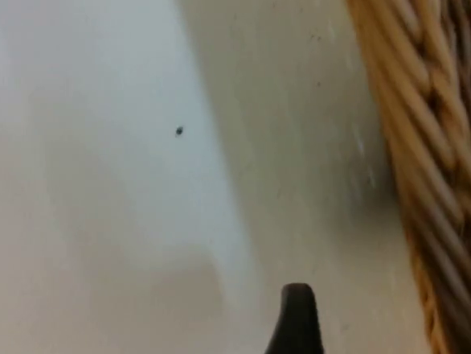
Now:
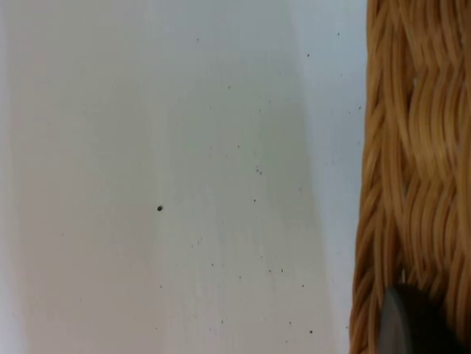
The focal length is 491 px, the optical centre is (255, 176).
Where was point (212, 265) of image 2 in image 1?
[277, 194]
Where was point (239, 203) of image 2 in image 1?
[294, 96]
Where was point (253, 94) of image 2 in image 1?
out of view
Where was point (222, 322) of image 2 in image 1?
[314, 271]
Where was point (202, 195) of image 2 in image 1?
[235, 99]
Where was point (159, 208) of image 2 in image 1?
[179, 131]
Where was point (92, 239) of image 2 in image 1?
[94, 198]
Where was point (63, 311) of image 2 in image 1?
[84, 304]
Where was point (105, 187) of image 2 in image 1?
[89, 122]
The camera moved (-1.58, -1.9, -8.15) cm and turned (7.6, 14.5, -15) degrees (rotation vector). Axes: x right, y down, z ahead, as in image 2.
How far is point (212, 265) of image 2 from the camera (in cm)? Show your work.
Match in image 1: (277, 194)
Lens distortion: small
With the camera's turn undone = (277, 194) rotated by (-7.6, -14.5, 15) degrees = (137, 249)
Disparity in x = 137 - 212 = -75 px
Pixels from centre = 137 - 255 = -118 px
Depth = (focal length * move right - pixels from centre * move ahead) / disparity = (491 * (-1.58) - (-118) * (-8.15)) / (-75) = (-775.78 - 961.7) / (-75) = -1737.48 / (-75) = 23.2 cm
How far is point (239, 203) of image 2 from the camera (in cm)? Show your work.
Match in image 1: (294, 96)
Lens distortion: small
With the camera's turn undone = (294, 96) rotated by (-7.6, -14.5, 15) degrees = (181, 158)
Disparity in x = 181 - 239 = -58 px
Pixels from centre = 181 - 255 = -74 px
Depth = (focal length * move right - pixels from centre * move ahead) / disparity = (491 * (-1.58) - (-74) * (-8.15)) / (-58) = (-775.78 - 603.1) / (-58) = -1378.88 / (-58) = 23.8 cm
